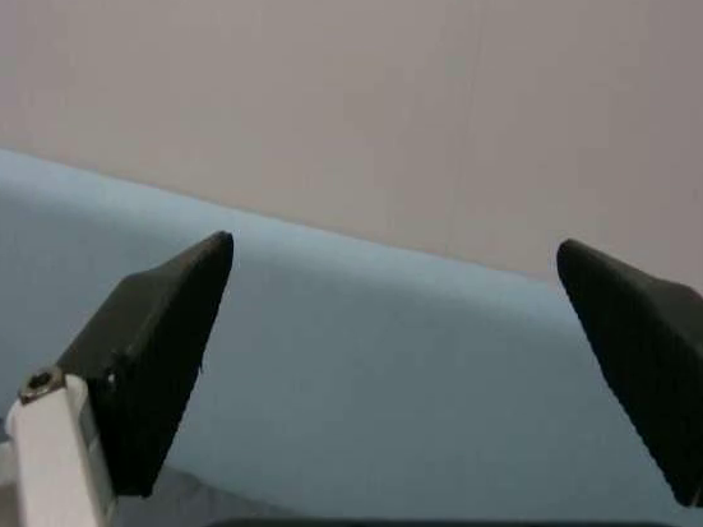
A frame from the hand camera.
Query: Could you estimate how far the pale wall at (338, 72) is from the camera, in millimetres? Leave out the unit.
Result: 704
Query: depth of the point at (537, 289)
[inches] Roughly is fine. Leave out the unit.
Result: 26
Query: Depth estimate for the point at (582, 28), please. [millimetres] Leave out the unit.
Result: 643
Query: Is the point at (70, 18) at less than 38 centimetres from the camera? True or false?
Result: False
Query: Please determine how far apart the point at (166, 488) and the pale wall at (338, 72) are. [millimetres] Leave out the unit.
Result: 637
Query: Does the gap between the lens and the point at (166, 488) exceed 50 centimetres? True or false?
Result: True
